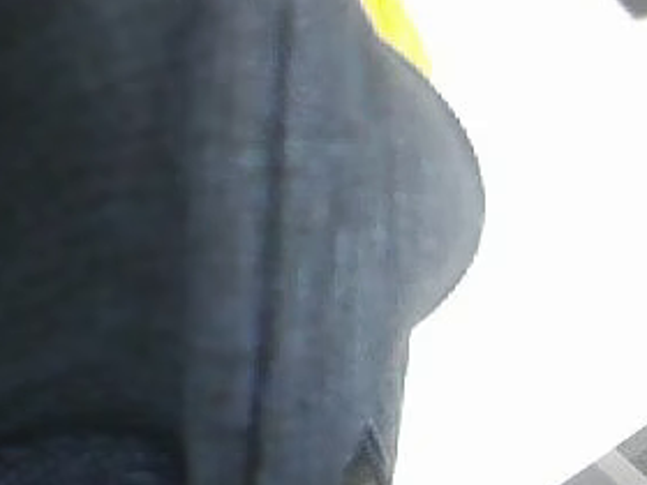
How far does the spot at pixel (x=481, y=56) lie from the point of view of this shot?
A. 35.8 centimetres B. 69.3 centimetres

A

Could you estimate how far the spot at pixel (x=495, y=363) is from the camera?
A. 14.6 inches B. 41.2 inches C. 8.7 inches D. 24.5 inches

A

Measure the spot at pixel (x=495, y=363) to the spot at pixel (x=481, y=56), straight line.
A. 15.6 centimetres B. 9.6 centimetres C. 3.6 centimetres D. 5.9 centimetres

B

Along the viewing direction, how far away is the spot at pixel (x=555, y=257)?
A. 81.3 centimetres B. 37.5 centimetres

B

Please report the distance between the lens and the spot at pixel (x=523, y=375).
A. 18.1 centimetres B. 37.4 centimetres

B

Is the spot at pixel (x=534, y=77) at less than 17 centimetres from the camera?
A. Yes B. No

B

